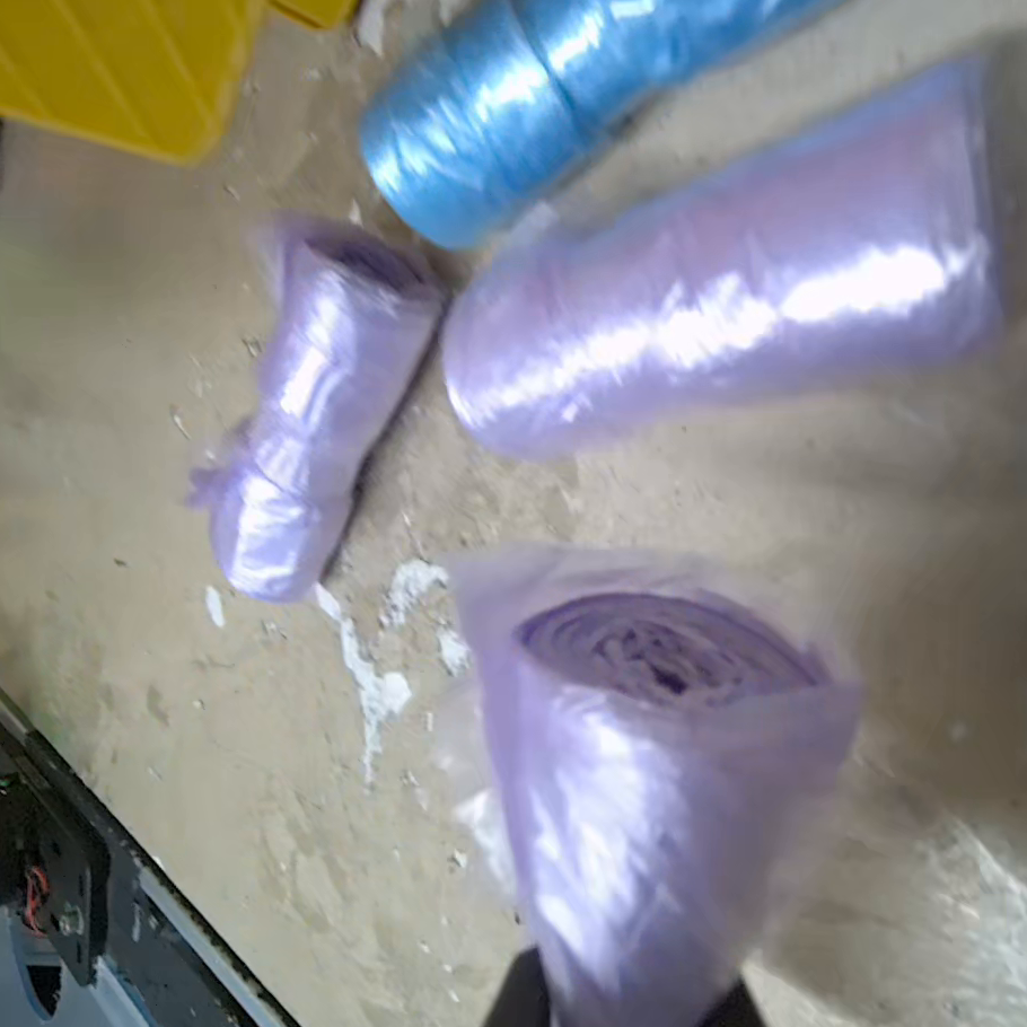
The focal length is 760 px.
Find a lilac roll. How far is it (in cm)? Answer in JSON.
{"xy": [810, 270], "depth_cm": 11.2}
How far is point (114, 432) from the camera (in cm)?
35.0
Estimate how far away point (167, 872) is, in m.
0.34
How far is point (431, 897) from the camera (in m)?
0.22
